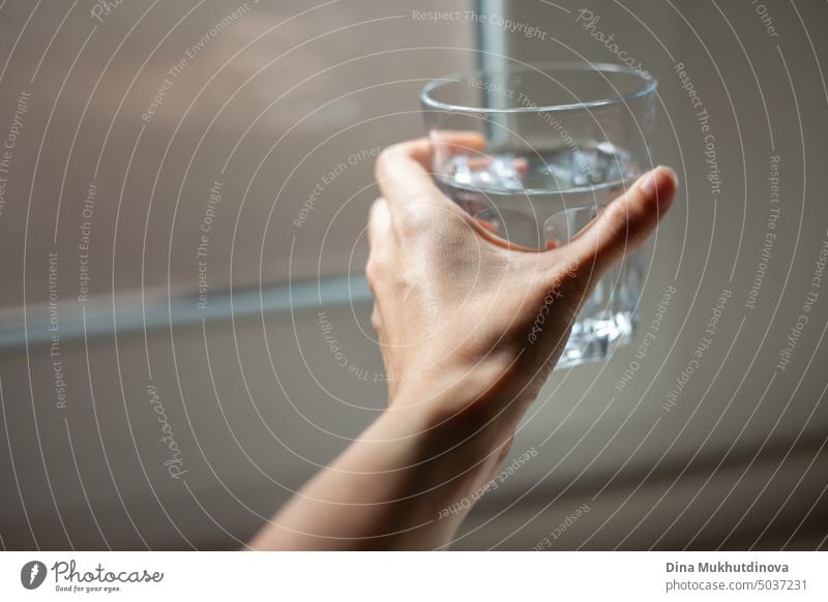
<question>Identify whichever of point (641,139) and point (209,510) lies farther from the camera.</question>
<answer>point (209,510)</answer>
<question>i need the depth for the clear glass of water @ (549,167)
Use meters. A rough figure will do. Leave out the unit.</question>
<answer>0.46</answer>
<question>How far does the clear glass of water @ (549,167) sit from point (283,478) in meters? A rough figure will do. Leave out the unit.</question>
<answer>0.16</answer>
